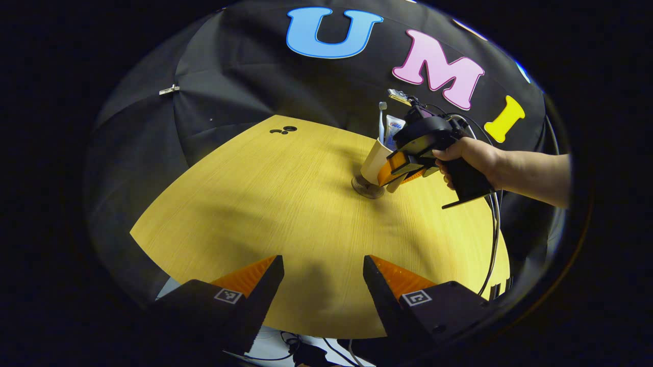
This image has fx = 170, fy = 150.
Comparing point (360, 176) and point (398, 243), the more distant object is point (360, 176).
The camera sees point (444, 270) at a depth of 0.238 metres.
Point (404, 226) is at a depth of 0.329 metres.
